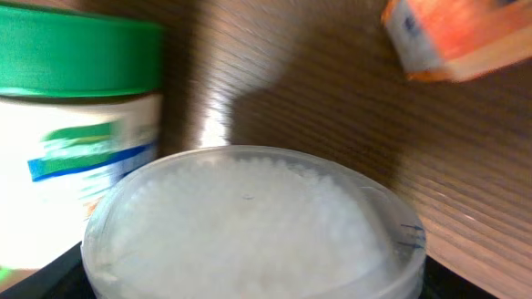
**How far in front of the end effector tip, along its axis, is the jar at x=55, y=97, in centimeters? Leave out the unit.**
0.7

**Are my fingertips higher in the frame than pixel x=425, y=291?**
yes

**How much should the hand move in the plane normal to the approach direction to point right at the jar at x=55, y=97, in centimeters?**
5.1 to the left / 4.6 up

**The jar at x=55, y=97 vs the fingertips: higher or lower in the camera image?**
higher

